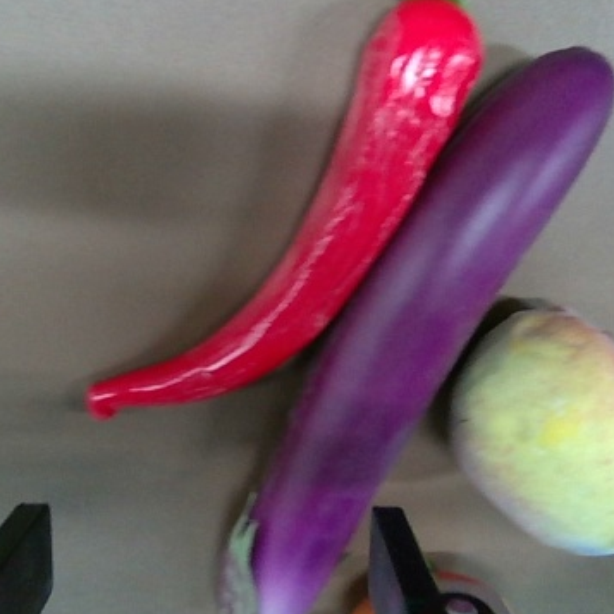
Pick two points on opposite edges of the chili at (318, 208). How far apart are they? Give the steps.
Physical size ≈ 13.9 cm
Endpoints: (173, 404), (465, 12)
Apparent size = √((465 - 173)² + (404 - 12)²) = 489 px
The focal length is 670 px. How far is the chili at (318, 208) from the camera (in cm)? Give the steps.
Depth = focal length × physical size / apparent size = 670 × 13.9 / 489 = 19.0 cm
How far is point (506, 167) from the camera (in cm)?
17.9
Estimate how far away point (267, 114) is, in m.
0.192
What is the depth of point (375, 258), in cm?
19.2
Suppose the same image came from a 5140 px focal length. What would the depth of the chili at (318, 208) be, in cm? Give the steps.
Depth = focal length × physical size / apparent size = 5140 × 13.9 / 489 = 146.1 cm
